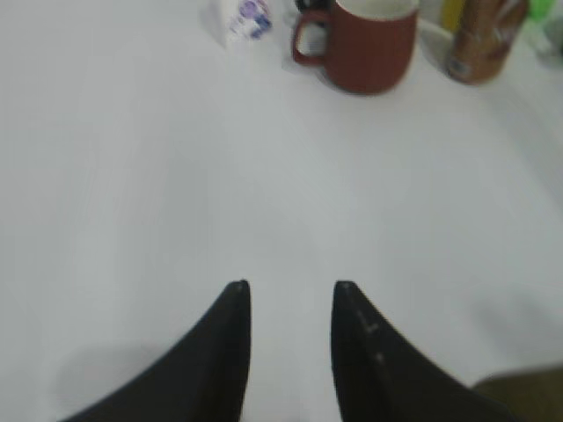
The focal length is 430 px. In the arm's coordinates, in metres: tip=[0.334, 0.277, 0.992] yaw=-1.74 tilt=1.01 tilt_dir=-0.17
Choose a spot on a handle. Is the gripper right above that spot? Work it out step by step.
Handle: at (311, 17)
Where the gripper would land: below the picture
Offset right in the picture ≈ 0.024 m
Offset up in the picture ≈ 0.345 m
Picture right, in the arm's axes = (cos(yaw), sin(yaw)) = (cos(-1.74), sin(-1.74)) = (-0.168, -0.986)
Picture up, in the arm's axes = (-sin(yaw), cos(yaw)) = (0.986, -0.168)
Move = offset right · picture right + offset up · picture up = 0.024 · (-0.168, -0.986) + 0.345 · (0.986, -0.168) = (0.336, -0.082) m
Target = tip + move = (0.334, 0.277) + (0.336, -0.082) = (0.670, 0.195) m
Length of the move = √(0.336² + (-0.082)²) = 0.346 m
Lined up (within 0.02 m)? 0.346 ≥ 0.02, so no
